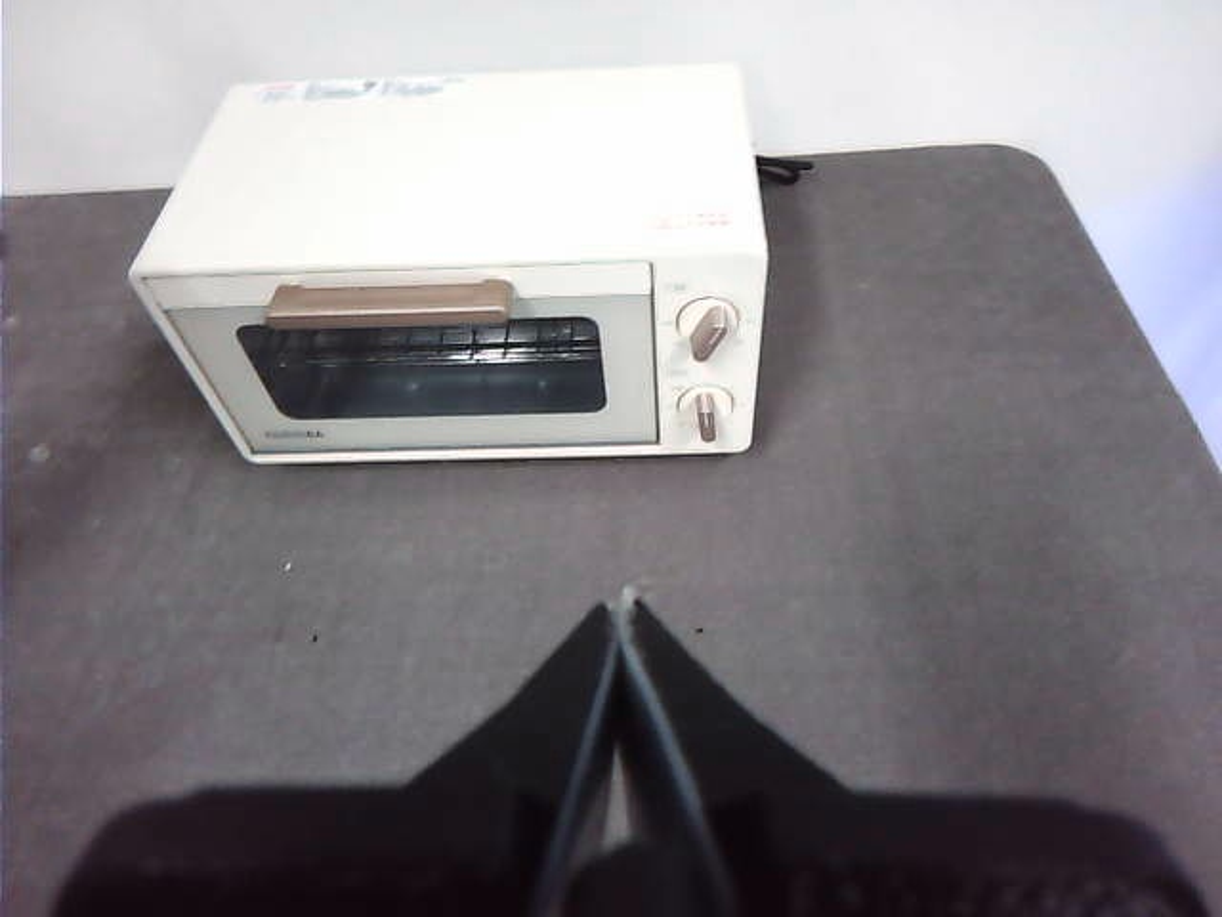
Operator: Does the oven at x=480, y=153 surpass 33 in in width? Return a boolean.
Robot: false
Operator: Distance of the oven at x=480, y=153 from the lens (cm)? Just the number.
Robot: 53.8
